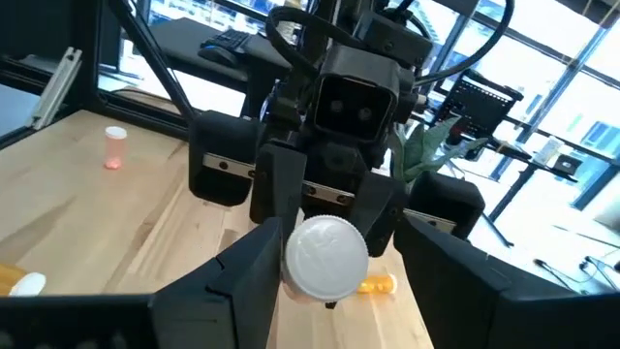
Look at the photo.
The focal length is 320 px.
- In a depth map where nearer surfaces are rendered brighter, which of the orange bottle seen at [380, 284] or the white cap seen at [325, 255] would appear darker?
- The orange bottle
- Would a depth camera at this viewpoint give the orange bottle seen at [380, 284] a lesser depth reading than the white cap seen at [325, 255]?
- No
